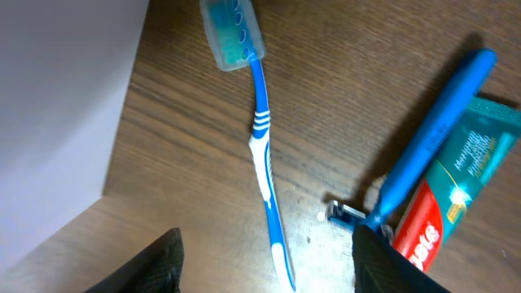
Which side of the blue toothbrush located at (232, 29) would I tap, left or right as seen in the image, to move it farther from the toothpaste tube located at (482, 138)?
Right
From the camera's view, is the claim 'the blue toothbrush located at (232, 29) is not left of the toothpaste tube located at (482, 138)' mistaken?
Yes
